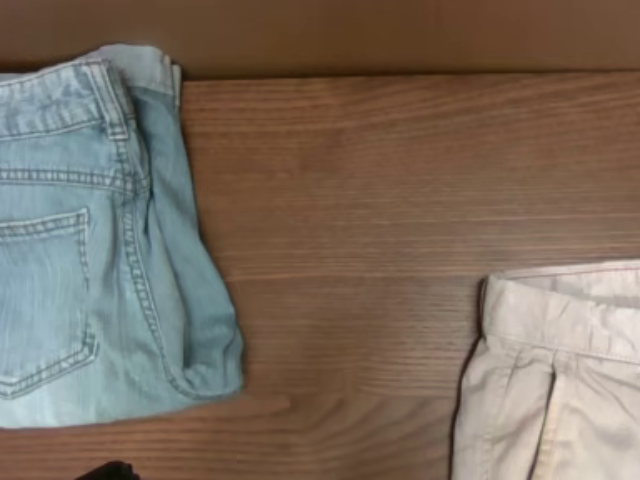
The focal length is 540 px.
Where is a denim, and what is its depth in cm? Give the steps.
Position in the image: (54, 309)
Opposite edges: (8, 75), (60, 426)
Size in pixels = sqrt((60 - 8)^2 + (426 - 75)^2) = 355 px
Real size ≈ 24.7 cm
Depth = focal length * real size / size in pixels = 540 * 24.7 / 355 = 37.6 cm
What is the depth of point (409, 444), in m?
0.387
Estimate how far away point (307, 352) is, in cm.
40.2
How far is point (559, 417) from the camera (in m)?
0.384
